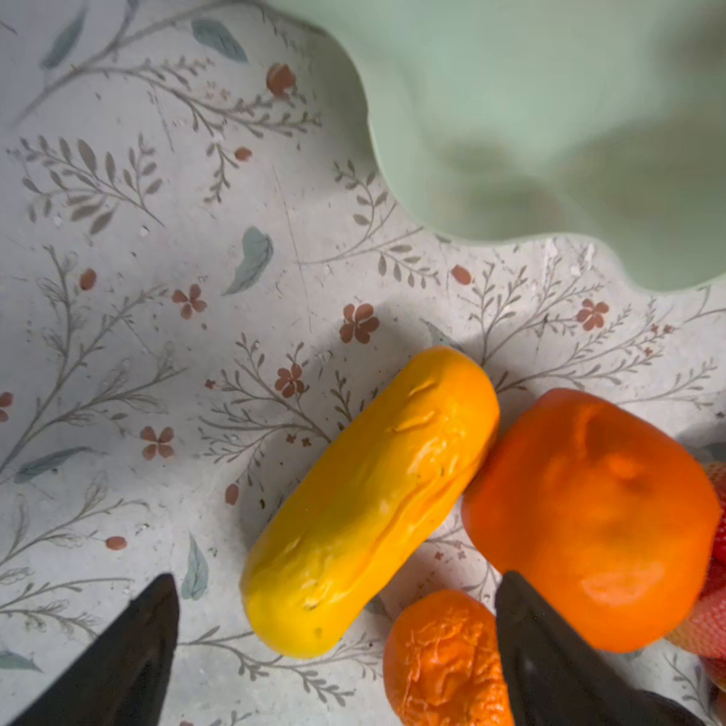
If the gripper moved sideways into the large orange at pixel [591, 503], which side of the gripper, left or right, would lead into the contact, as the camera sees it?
right
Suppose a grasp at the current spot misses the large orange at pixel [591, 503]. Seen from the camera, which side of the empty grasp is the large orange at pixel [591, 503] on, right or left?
right
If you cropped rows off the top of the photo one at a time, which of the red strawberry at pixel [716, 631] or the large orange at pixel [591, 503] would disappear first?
the large orange
